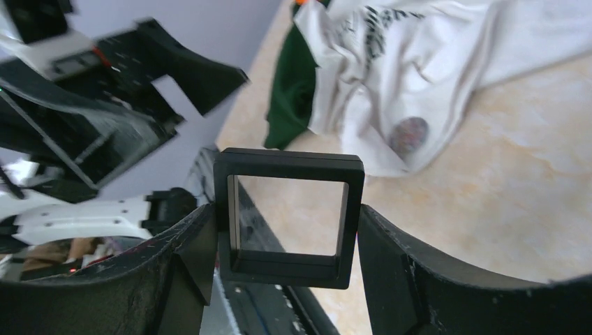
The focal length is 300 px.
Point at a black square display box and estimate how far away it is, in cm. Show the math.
Location: (247, 265)
Edges: (281, 284), (290, 152)
Size in the image = √((290 - 281)² + (284 - 152)²) = 132 px
True size ≈ 7.0 cm
Distance from the camera = focal length · true size / size in the image = 300 · 7.0 / 132 = 15.9 cm
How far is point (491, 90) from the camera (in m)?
0.282
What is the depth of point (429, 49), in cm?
32.5
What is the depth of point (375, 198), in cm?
35.1
